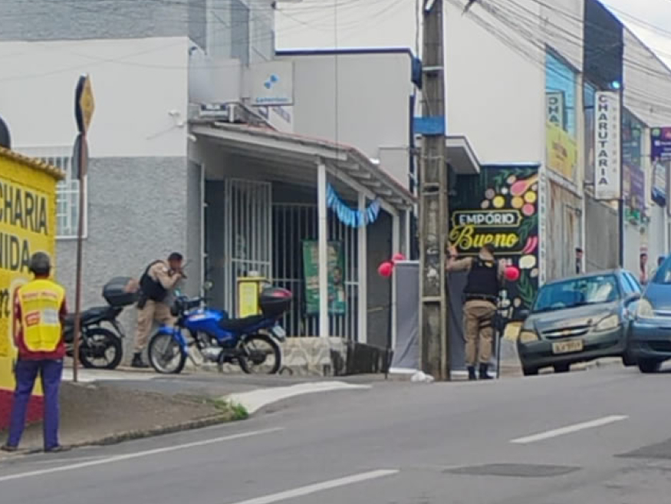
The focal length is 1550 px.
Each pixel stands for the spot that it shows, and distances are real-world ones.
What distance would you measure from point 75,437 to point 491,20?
27.9 m

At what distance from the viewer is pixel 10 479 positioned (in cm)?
1116

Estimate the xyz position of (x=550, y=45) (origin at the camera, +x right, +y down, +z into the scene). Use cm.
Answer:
(588, -564, 4228)

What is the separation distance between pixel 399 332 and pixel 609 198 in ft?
82.7

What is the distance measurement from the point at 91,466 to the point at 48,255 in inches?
134

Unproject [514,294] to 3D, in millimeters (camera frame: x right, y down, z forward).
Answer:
(4679, 1125, 40457)

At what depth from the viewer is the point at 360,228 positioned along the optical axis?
1011 inches

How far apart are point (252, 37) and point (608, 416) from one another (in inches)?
591

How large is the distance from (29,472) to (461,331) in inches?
433

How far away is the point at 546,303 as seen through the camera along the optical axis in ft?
74.0

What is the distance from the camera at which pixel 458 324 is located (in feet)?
71.2

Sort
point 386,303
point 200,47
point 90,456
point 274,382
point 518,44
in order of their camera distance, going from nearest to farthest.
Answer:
point 90,456 → point 274,382 → point 200,47 → point 386,303 → point 518,44

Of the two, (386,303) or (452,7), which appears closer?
(386,303)

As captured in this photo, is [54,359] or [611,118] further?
[611,118]

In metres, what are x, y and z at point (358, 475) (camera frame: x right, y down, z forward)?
(0.15, 1.50, 10.36)

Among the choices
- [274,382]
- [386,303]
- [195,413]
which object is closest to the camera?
[195,413]

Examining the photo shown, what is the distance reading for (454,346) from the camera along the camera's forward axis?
861 inches

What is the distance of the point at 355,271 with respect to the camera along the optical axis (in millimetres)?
27374

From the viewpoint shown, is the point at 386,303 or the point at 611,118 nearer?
the point at 386,303

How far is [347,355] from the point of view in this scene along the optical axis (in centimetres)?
2293

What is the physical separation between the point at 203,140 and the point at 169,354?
14.0ft

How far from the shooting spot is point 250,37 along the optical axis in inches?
1062

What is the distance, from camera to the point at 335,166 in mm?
23330
